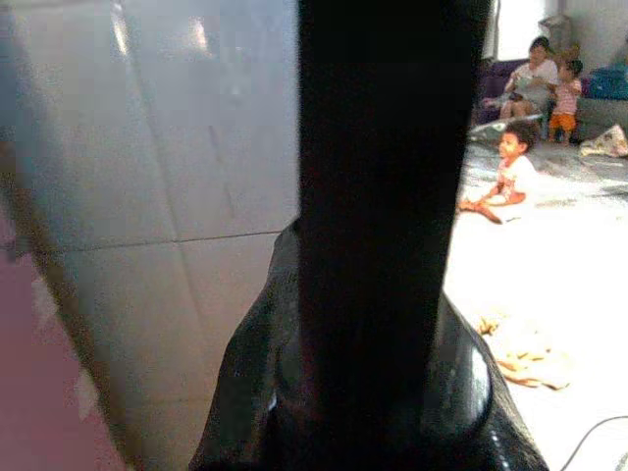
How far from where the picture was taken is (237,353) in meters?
0.066

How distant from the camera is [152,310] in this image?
0.489m

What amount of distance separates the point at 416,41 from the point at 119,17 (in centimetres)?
38.7

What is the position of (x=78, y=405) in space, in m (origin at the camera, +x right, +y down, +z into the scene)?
(-0.220, 0.159, 0.370)

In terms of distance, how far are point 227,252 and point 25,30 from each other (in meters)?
0.274

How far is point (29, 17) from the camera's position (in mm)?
358

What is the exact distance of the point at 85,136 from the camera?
0.400 metres

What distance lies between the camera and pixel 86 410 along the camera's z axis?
14.96 inches

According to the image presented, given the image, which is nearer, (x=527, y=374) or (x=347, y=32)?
(x=347, y=32)

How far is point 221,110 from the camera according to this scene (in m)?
0.386

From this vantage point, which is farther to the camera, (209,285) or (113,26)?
(209,285)

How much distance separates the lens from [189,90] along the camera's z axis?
37.9 cm

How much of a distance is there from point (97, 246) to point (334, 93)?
0.466 meters

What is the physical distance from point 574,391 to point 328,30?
1.286 m

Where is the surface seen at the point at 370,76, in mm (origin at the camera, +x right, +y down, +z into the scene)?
(8, -25, 62)

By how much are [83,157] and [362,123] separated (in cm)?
42.8

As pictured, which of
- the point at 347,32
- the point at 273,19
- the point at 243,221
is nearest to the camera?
the point at 347,32

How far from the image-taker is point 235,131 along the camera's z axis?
39.5 centimetres

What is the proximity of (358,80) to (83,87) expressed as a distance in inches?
16.00

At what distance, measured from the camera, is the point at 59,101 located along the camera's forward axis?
0.385m

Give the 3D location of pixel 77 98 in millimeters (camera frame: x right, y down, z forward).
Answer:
(-229, -130, 384)

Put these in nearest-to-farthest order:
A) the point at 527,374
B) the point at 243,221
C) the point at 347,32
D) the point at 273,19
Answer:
the point at 347,32
the point at 273,19
the point at 243,221
the point at 527,374

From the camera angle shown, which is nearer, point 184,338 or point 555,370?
point 184,338
